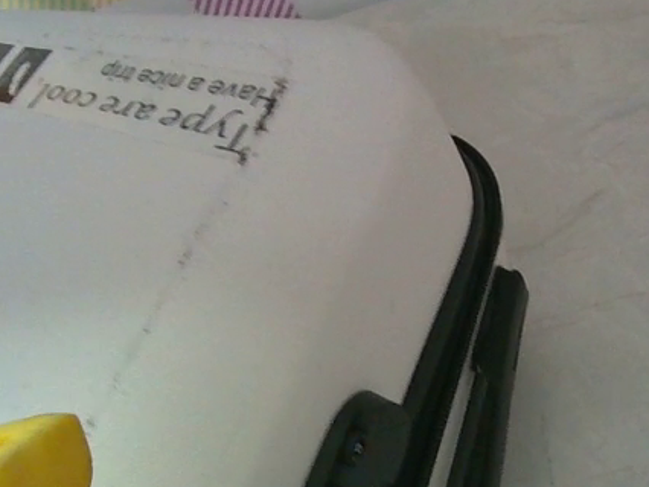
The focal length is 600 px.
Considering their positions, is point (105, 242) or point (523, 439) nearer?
point (105, 242)

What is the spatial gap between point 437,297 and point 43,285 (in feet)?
0.420

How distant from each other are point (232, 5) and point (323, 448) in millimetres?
481

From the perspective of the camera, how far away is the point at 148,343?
15.3 cm

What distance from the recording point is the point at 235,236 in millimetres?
162

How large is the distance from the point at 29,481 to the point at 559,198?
33.4 cm

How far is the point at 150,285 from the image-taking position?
6.32 inches

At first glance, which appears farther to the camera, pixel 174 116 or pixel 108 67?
pixel 108 67

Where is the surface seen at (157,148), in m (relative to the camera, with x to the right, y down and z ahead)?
(-0.051, -0.029, 0.187)

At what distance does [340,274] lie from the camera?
0.535ft

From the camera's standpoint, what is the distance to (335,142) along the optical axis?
172 mm

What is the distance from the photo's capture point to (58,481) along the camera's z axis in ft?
0.299

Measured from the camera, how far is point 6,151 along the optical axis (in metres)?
0.220

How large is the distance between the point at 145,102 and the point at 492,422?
0.183 m

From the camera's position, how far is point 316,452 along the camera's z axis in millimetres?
166

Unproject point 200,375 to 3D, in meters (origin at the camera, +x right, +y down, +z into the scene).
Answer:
(-0.030, 0.032, 0.149)

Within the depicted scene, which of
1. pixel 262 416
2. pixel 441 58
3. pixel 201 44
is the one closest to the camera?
pixel 262 416

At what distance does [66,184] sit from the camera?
0.196 m

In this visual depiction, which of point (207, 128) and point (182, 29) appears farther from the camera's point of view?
point (182, 29)

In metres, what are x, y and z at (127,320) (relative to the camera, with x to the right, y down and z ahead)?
(-0.050, 0.019, 0.158)

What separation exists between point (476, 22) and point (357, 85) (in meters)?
0.329

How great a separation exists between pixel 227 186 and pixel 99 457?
0.241ft

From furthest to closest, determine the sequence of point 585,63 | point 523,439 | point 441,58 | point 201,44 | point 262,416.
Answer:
point 441,58 > point 585,63 > point 523,439 > point 201,44 > point 262,416
